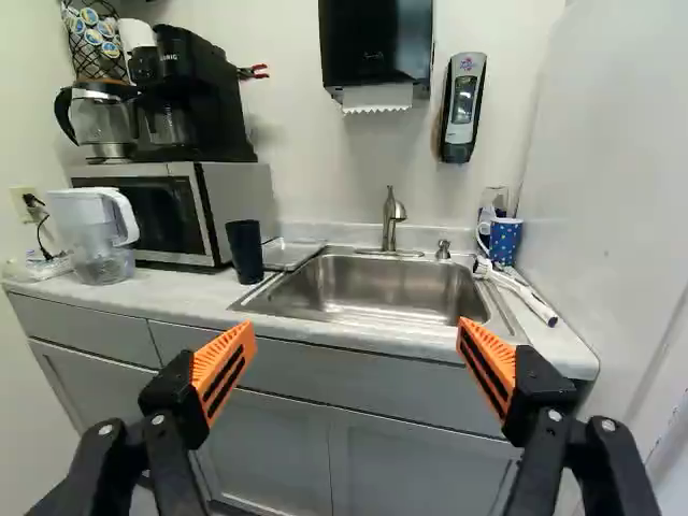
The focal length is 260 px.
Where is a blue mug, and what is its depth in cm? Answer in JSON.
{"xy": [504, 240], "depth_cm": 78.8}
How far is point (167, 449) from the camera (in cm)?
9.3
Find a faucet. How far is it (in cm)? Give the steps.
Location: (389, 224)
Edge pixels: (392, 253), (395, 199)
Size in pixels = √((395 − 392)² + (253 − 199)²) = 54 px
True size ≈ 19.1 cm
Depth = focal length × true size ÷ size in pixels = 260 × 19.1 ÷ 54 = 92.0 cm
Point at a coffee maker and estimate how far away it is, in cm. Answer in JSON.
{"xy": [194, 97], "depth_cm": 75.2}
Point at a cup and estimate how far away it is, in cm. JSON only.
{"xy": [244, 253], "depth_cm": 68.8}
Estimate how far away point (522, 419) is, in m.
0.11
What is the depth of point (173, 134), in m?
0.80
